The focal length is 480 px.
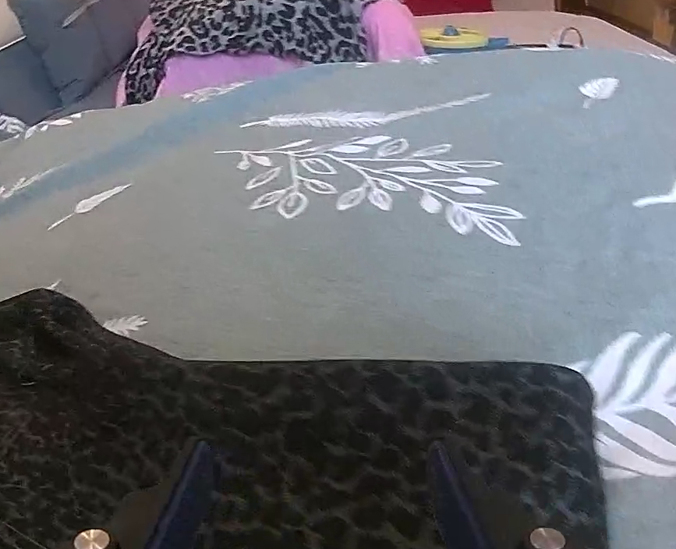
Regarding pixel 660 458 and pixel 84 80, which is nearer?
pixel 660 458

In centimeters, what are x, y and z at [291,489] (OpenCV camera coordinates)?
(-1.7, 7.7, 16.0)

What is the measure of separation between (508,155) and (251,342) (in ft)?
0.984

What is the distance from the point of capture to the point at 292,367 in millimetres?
195

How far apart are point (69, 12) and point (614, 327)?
1524mm

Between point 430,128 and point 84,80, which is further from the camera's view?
point 84,80

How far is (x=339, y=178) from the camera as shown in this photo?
44.2cm

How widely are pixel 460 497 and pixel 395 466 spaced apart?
0.075 metres

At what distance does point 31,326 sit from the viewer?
0.952 ft

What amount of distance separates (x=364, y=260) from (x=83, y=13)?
4.637 ft

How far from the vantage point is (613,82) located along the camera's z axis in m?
0.519

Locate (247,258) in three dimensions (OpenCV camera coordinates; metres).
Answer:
(-0.068, -0.013, 0.358)

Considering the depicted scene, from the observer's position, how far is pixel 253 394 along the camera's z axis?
0.191m

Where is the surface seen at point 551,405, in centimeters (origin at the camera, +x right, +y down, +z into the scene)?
(8.0, 4.7, 16.2)

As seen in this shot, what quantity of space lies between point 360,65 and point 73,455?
0.642m

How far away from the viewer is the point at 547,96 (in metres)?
0.515

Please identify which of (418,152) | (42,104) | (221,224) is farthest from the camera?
(42,104)

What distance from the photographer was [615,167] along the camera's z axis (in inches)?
14.99

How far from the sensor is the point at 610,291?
0.262 m

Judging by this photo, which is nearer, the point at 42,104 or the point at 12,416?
the point at 12,416

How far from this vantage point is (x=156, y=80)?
1.049m

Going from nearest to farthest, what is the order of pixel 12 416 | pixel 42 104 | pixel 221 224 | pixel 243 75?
1. pixel 12 416
2. pixel 221 224
3. pixel 243 75
4. pixel 42 104

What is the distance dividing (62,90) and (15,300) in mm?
1227
